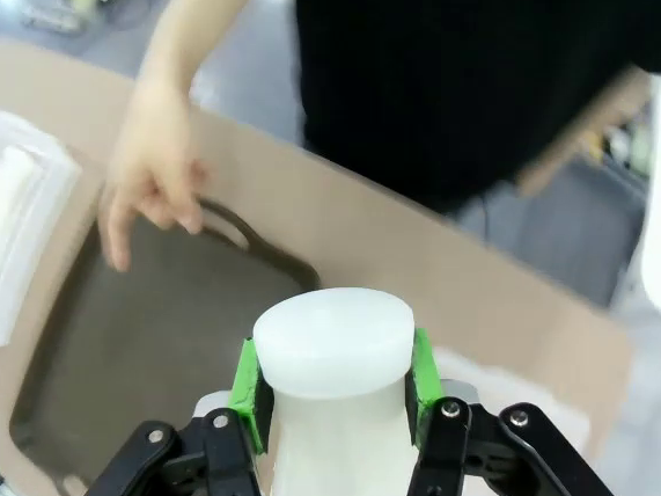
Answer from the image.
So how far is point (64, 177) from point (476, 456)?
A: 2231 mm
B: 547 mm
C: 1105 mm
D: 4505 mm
B
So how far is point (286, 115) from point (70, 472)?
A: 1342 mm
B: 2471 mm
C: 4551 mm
A
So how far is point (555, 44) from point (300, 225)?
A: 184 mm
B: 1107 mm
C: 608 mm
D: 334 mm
D
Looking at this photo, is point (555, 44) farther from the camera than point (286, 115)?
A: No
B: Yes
A
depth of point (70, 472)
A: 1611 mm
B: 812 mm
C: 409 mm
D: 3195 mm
C
